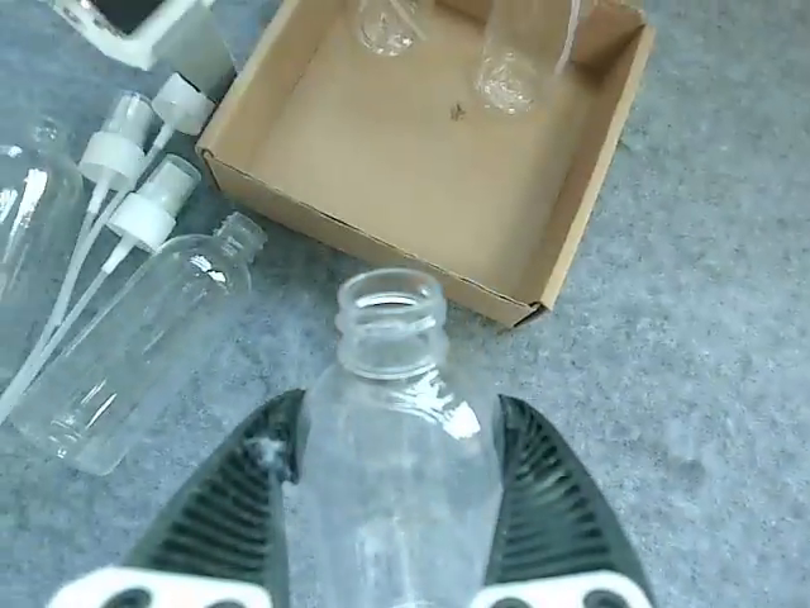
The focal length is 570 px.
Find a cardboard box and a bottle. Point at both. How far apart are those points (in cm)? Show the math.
Cardboard box: pixel (375, 155), depth ≈ 27.6 cm
Bottle: pixel (80, 411), depth ≈ 23.3 cm
Difference across the image ≈ 16.4 cm
Depth difference = 27.6 - 23.3 = 4.3 cm
Total distance = sqrt(difference across the image^2 + depth difference^2) = sqrt(16.4^2 + 4.3^2) = 17.0 cm
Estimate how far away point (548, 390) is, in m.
0.256
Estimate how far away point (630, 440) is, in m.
0.255
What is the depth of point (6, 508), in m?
0.220
